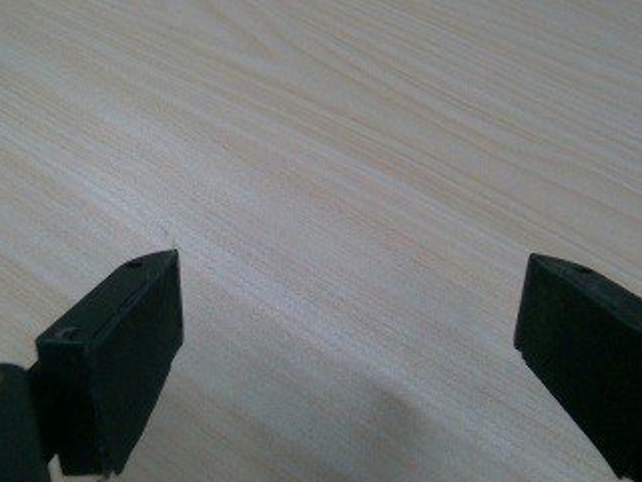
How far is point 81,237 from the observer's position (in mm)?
135

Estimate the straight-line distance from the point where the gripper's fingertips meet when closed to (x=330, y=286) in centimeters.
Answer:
3.2

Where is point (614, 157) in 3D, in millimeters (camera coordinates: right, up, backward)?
(137, 39, -207)

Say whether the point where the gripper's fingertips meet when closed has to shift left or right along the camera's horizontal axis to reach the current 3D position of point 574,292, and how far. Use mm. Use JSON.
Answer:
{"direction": "right", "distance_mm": 42}

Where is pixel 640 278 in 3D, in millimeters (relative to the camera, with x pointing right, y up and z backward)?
(124, -14, -172)

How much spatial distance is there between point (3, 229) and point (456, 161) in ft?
0.547

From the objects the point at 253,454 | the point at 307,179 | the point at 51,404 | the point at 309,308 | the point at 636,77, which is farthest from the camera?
the point at 636,77

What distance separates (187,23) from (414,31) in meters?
0.114

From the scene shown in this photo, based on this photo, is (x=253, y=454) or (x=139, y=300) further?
(x=253, y=454)

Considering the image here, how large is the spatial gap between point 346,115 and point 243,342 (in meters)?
0.106

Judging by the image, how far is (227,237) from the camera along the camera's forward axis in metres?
0.145

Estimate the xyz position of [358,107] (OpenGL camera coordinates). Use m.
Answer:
(0.016, 0.058, -0.190)

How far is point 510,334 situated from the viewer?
0.147 meters

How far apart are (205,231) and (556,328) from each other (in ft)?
0.344

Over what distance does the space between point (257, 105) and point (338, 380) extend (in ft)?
0.372

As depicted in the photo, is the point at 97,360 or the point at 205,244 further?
the point at 205,244

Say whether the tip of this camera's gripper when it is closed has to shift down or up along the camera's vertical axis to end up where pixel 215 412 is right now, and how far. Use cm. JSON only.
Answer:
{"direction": "down", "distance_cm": 4.0}

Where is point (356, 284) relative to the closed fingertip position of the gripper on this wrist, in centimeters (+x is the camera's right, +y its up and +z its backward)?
(0.7, -0.8, -3.3)

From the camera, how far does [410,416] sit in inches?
5.02

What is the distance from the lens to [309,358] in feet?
0.427

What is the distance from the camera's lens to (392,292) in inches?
5.79

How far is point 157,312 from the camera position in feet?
0.260

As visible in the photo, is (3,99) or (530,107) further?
(530,107)

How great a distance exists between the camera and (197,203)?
15.0 cm

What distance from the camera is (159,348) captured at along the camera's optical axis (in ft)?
0.264

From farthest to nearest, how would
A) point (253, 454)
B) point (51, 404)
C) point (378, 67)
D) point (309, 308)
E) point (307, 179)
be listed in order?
point (378, 67) > point (307, 179) > point (309, 308) > point (253, 454) > point (51, 404)

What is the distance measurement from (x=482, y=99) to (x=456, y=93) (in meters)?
0.013
